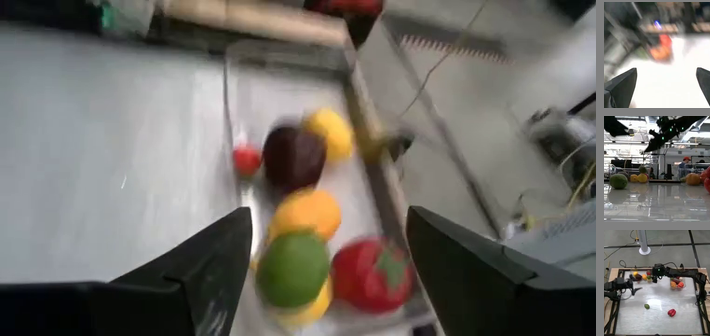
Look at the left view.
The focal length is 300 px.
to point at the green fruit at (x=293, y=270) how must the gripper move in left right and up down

left: 1.5 cm, down: 9.1 cm

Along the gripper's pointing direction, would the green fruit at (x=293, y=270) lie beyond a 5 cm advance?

yes

